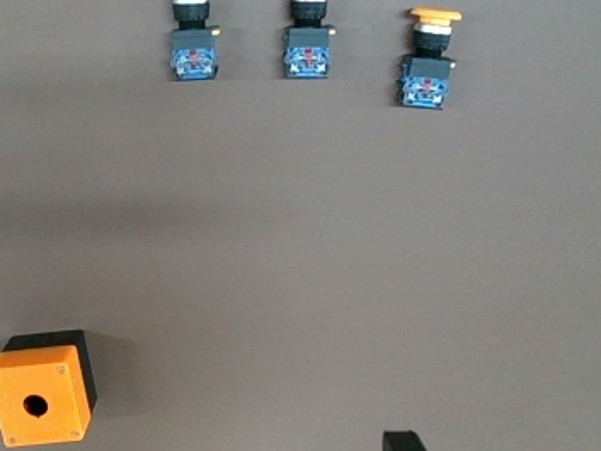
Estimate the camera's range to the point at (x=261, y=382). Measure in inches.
Around 24.9 in

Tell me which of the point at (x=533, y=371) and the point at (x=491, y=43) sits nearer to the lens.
The point at (x=491, y=43)

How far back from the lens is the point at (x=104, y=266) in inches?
Around 23.0 in

